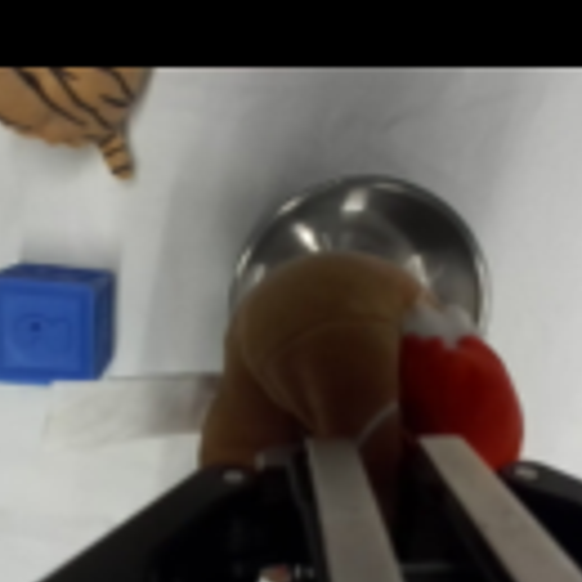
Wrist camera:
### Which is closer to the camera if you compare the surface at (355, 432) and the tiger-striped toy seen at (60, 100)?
The surface at (355, 432).

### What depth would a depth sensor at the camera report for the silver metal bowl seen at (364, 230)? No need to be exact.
I'd estimate 30cm.

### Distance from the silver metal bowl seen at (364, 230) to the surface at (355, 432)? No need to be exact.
roughly 19cm

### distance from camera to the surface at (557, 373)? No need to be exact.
Around 35cm.

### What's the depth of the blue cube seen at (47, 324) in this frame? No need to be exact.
About 26cm.

